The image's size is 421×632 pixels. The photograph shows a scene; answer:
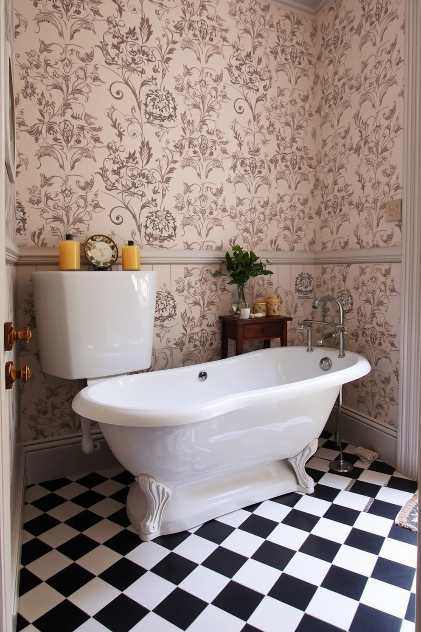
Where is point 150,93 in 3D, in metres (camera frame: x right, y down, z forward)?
(-0.32, -1.18, 2.12)

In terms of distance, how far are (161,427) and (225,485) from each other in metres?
0.52

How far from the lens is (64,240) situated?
1.96 metres

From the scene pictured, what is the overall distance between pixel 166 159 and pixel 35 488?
5.95 ft

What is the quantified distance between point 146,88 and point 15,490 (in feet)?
6.61

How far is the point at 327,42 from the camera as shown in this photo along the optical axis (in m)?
2.50

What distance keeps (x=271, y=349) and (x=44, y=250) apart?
52.0 inches

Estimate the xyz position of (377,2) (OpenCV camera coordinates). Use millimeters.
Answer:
(878, -1650, 2111)

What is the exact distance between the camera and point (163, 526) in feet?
5.17

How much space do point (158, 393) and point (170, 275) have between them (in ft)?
2.22

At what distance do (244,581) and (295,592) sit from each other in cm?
17

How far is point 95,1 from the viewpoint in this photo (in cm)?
196

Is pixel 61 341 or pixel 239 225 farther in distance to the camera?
pixel 239 225

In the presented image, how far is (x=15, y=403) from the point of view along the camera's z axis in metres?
1.74

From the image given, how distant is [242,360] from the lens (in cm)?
222

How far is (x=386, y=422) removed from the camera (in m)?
2.18

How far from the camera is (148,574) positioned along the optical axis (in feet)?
4.50

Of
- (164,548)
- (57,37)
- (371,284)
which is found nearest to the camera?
(164,548)

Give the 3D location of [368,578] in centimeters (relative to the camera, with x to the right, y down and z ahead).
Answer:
(53, 88, 134)

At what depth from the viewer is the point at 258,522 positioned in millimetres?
1653

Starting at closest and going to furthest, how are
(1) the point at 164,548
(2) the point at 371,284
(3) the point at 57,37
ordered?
(1) the point at 164,548 → (3) the point at 57,37 → (2) the point at 371,284

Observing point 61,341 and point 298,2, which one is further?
point 298,2
